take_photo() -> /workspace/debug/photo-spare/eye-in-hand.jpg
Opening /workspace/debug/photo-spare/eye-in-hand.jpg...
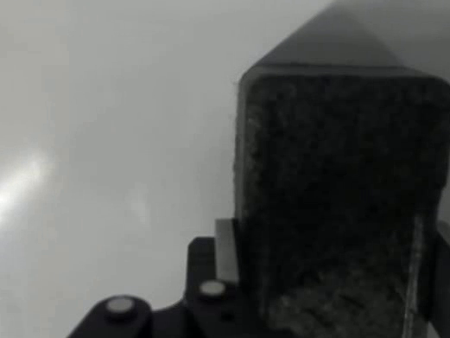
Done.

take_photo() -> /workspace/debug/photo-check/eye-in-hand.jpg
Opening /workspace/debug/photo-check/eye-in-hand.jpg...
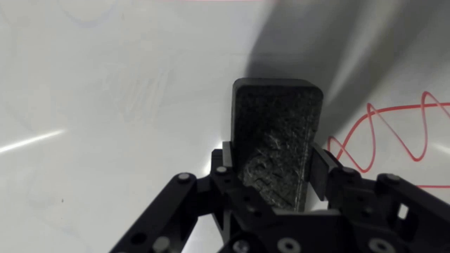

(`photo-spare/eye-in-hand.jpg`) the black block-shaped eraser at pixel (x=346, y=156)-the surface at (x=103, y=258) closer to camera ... the black block-shaped eraser at pixel (x=346, y=156)
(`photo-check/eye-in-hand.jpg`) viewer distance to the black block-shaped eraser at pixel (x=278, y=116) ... 14 centimeters
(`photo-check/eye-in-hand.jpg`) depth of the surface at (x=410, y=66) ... 15 centimeters
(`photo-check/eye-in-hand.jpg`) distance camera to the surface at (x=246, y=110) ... 14 centimeters
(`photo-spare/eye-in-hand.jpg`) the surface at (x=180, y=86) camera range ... 16 centimeters
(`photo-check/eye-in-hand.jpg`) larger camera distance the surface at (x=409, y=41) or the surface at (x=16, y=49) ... the surface at (x=16, y=49)
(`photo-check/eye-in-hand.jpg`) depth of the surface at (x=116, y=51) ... 18 centimeters
